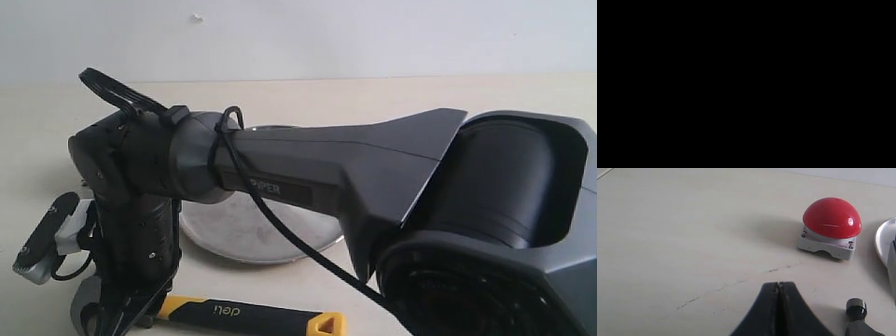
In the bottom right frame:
Operator: I'm wondering how far the plate at x=884, y=238 is from the red button at x=832, y=217. Answer in mm. Tell me briefly.
Robot: Approximately 132 mm.
Operator: camera to the plate at x=884, y=238 distance pls
Answer in mm. Tell me briefly.
Robot: The plate at x=884, y=238 sits about 480 mm away.
Operator: From this photo, how wide is the red button at x=832, y=217, in mm? Tell me briefly.
Robot: It's about 87 mm across.
Operator: What depth would a depth sensor at the camera report for the red button at x=832, y=217, in mm? Tell me briefly.
Robot: Close to 410 mm.
